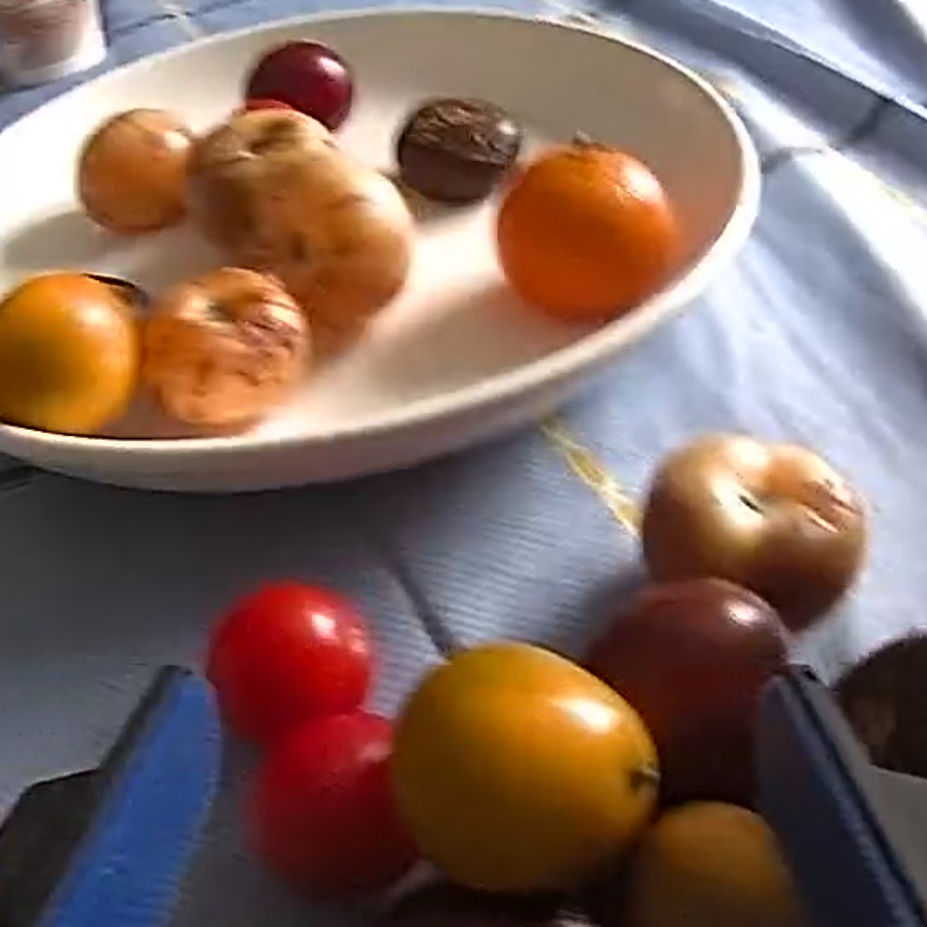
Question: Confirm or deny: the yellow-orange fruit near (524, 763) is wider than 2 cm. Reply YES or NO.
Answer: YES

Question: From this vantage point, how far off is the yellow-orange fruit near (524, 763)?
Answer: Around 13.1 cm.

